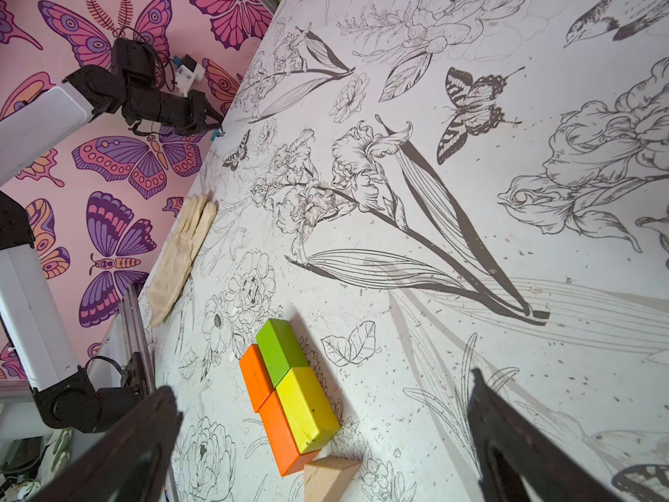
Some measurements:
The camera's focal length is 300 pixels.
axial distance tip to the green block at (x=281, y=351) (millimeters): 160
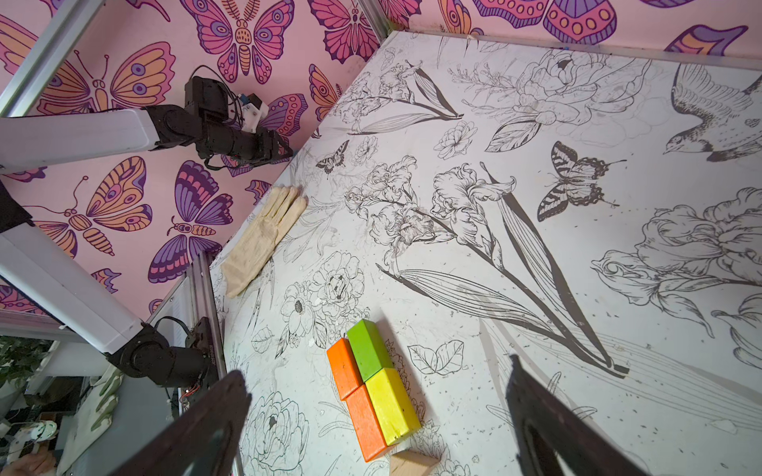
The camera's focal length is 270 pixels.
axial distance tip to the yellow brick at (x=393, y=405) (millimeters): 111
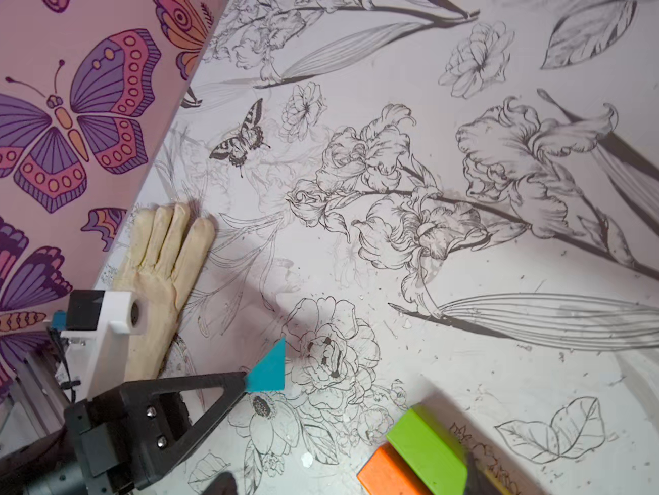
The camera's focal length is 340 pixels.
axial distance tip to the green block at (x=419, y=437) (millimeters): 111
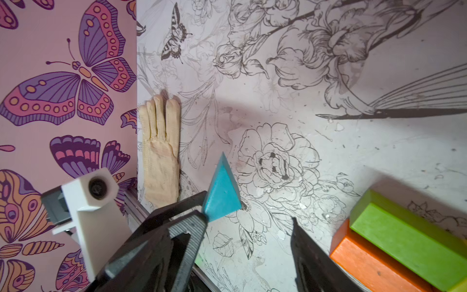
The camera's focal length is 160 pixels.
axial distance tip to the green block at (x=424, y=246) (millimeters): 12
